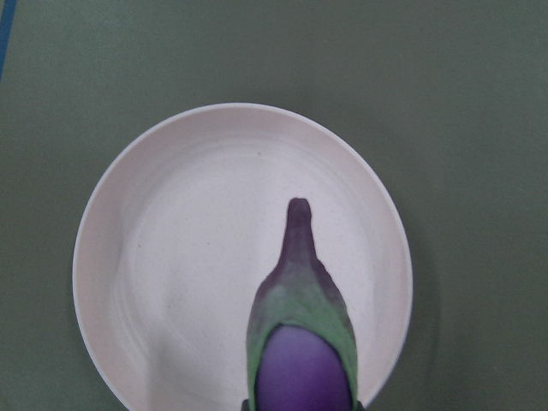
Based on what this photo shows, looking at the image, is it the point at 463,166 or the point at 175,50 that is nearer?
the point at 463,166

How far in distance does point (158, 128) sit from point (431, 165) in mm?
170

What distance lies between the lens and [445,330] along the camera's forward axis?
0.240 metres

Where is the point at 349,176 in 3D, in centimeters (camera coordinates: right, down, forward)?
(4.4, -1.8, 23.0)

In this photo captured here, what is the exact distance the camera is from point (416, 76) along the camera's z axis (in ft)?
0.825

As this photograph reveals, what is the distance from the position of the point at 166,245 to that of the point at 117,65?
132 mm

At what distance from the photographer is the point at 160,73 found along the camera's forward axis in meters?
0.275

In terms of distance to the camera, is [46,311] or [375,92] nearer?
[375,92]

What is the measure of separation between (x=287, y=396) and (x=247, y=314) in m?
0.119

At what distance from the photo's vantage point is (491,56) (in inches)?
9.70

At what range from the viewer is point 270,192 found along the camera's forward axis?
25.6 cm

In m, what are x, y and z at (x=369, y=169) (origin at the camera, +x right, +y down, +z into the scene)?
(0.053, -0.021, 0.222)

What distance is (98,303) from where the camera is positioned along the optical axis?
0.814 feet

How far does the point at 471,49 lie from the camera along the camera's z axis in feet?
0.814

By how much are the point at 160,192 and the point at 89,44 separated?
124 millimetres

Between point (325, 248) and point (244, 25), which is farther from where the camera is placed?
point (244, 25)

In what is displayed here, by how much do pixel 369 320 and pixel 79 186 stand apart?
0.699 ft

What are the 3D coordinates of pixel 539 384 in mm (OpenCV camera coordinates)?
(156, 104, 231)

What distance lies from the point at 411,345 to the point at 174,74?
0.234 m

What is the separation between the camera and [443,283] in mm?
241

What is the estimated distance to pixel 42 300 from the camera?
275mm
